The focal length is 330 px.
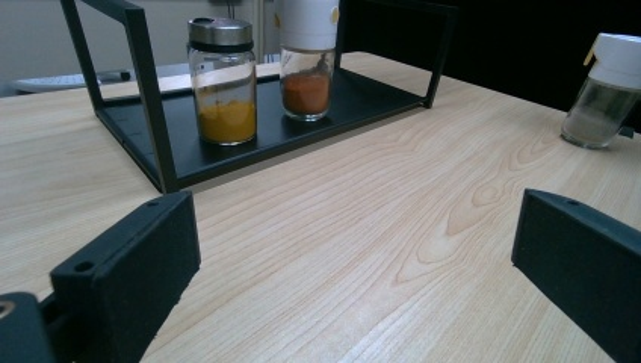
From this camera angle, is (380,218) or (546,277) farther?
(380,218)

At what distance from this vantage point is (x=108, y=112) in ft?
1.340

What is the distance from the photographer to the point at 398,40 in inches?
43.94

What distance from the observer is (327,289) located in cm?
22.5

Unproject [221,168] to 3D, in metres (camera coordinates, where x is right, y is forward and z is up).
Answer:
(-0.098, 0.323, 0.013)

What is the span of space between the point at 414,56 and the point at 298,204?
968 millimetres

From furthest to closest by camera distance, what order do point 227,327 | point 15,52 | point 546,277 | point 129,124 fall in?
point 15,52, point 129,124, point 227,327, point 546,277

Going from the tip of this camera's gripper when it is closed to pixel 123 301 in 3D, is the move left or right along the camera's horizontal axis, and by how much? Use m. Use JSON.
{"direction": "left", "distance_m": 0.047}

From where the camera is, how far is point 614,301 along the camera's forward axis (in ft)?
0.221

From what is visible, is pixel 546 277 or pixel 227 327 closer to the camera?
pixel 546 277

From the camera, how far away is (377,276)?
0.787 feet

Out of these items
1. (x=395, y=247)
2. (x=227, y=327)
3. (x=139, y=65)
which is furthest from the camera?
(x=395, y=247)

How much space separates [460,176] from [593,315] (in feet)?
1.070

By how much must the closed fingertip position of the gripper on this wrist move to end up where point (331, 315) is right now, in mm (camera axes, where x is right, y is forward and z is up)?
(-3, 95, -77)

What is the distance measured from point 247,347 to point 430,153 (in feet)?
1.063

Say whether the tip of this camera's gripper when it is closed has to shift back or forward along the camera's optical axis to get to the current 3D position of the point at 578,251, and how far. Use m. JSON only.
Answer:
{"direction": "back", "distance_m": 0.039}

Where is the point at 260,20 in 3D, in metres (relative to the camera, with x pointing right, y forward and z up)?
(-0.325, 1.770, 0.875)

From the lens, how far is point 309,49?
38.9 centimetres

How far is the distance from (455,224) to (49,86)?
169.8 cm

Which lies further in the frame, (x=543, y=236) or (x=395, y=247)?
(x=395, y=247)

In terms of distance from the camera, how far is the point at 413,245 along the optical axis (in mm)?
271

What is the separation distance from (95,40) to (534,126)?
1550 mm

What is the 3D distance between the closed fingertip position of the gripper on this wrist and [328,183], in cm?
22.4

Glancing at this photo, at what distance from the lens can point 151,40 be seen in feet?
4.744

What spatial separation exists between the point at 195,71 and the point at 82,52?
0.163 metres

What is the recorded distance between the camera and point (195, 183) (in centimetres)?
31.4

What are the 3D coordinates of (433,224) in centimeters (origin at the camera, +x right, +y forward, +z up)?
(10.2, 29.8, -3.9)
